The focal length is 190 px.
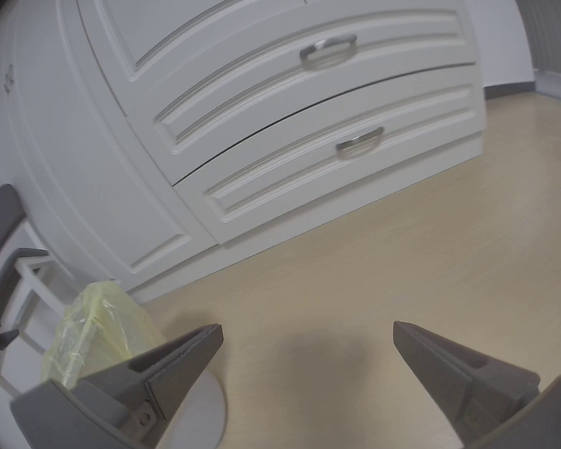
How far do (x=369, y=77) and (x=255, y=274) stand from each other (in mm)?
486

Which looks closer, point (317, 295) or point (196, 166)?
point (317, 295)

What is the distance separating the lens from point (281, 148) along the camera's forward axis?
0.351 meters

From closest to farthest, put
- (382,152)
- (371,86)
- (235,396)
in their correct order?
(235,396) < (371,86) < (382,152)

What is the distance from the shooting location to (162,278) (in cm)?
54.9

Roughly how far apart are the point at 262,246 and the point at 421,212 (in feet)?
1.284

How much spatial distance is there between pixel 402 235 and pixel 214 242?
17.19 inches

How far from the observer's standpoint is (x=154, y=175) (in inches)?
14.45

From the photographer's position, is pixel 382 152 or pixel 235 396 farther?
pixel 382 152

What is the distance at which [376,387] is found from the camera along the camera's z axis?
0.517ft

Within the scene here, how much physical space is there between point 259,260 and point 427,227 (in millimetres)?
397

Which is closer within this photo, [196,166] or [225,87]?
[225,87]

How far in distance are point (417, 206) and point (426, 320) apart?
0.259 metres

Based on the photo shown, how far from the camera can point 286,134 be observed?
33.4 centimetres

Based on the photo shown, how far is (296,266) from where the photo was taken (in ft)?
1.302

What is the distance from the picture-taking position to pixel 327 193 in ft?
1.326

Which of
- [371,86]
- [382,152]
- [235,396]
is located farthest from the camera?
[382,152]

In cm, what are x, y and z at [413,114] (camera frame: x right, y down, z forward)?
(27.3, -24.0, 30.1)

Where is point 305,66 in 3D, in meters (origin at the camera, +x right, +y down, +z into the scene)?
(0.035, -0.275, 0.266)

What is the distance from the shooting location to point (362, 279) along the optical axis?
290 mm

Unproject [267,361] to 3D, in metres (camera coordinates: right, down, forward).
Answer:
(-0.026, 0.219, 0.257)

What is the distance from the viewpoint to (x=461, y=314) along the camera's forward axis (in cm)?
15.9

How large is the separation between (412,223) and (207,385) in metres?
0.472
